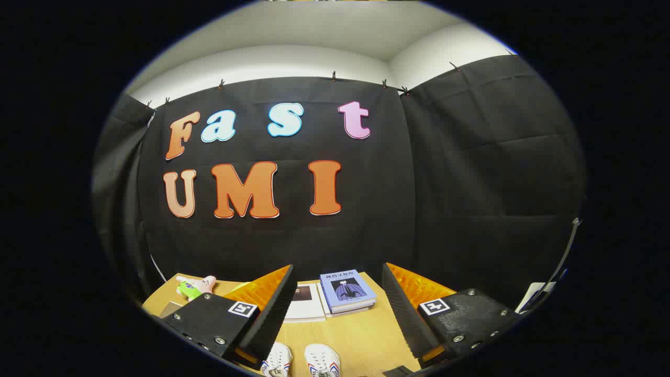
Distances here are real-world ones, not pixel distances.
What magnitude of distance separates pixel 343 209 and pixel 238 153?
62.3 cm

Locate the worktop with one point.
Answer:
(360, 335)

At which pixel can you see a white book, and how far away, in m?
[305, 303], 0.486 m

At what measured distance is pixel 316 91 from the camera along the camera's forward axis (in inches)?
32.48

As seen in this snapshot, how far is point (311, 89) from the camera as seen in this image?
81.8cm

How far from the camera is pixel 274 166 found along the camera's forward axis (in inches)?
30.28

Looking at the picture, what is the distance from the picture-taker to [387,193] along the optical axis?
891mm

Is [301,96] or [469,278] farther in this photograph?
[301,96]

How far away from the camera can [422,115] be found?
0.818 metres

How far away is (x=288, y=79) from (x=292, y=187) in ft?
2.537

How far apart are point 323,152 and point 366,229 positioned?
1.642ft

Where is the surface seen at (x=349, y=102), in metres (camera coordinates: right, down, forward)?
(0.057, -0.621, 0.867)

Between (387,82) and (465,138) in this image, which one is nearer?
(465,138)

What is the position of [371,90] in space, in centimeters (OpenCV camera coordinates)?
(20.7, -78.7, 90.7)

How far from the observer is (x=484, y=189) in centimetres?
55.8

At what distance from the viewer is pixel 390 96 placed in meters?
0.921

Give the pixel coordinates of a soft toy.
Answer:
(194, 287)

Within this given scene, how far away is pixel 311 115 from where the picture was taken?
2.680 feet

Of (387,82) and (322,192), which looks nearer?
(322,192)

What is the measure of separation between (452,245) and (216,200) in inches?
47.38
